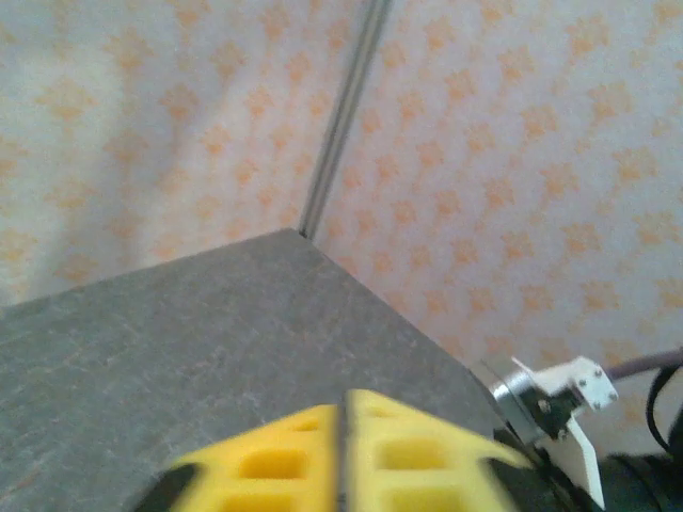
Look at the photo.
Q1. Compute the depth of point 415,112 in camera coordinates. Give it in millimeters.
A1. 749 millimeters

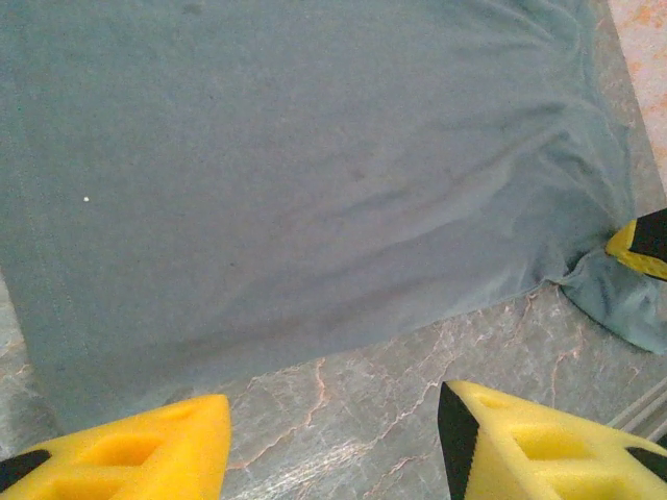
Q2. Compute the depth of point 323,470 in camera coordinates. Give it in millimeters.
A2. 238 millimeters

